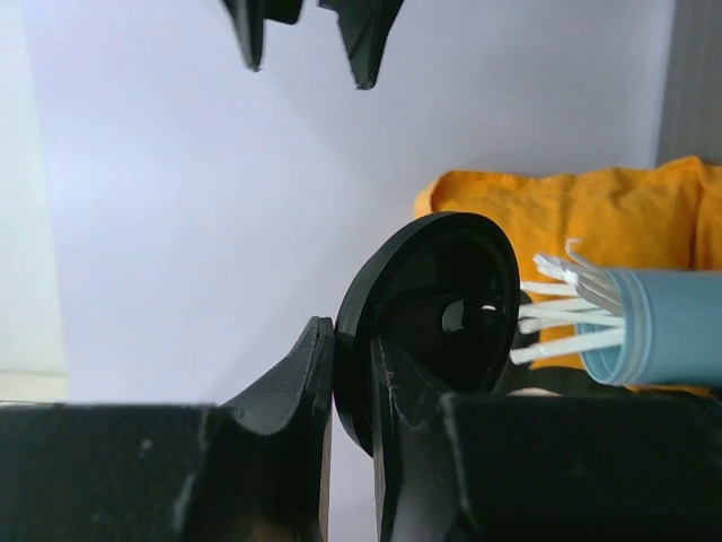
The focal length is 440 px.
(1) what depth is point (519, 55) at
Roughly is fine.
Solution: Looks like 25 inches.
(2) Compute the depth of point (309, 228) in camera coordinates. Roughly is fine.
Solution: It's about 28 inches away.
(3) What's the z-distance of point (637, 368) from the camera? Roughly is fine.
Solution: It's 14 inches away.
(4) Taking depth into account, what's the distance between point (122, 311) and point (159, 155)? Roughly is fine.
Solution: About 11 inches, straight-line.
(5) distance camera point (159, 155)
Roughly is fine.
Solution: About 28 inches.
